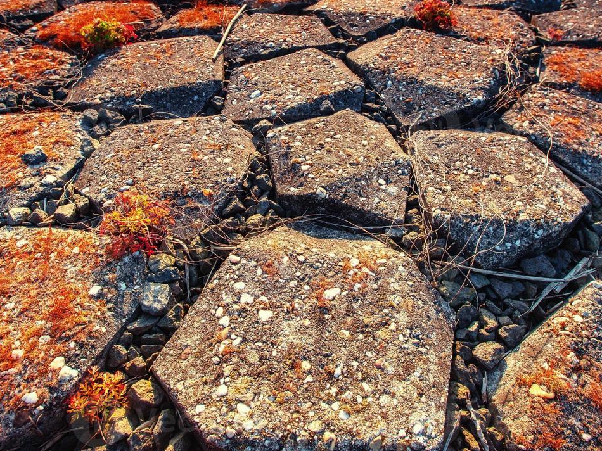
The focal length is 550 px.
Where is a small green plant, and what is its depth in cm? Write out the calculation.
Position in the image: (106, 34)
Edge pixels: (80, 37), (134, 31)
Apparent size = √((134 - 80)² + (37 - 31)²) = 54 px
Actual size ≈ 11.4 cm
Depth = focal length · actual size / apparent size = 550 · 11.4 / 54 = 116.1 cm
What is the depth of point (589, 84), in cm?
107.8
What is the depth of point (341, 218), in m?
0.857
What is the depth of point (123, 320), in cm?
73.8
